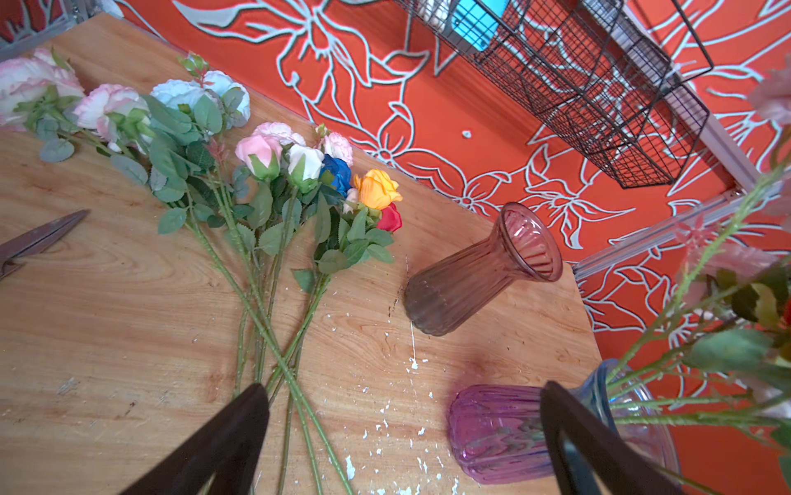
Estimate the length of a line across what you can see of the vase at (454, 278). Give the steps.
True size ~ 22.2 cm
Edge pixels: (404, 303), (549, 233)
Size in the image = sqrt((549 - 404)**2 + (303 - 233)**2) = 161 px
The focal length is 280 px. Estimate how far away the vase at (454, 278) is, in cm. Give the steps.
Distance from the camera = focal length * true size / size in the image = 280 * 22.2 / 161 = 38.6 cm
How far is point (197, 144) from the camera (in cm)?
34.6
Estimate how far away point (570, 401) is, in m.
0.082
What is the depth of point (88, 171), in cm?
30.7
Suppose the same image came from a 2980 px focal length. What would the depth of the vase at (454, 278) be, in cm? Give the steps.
Distance from the camera = focal length * true size / size in the image = 2980 * 22.2 / 161 = 410.9 cm
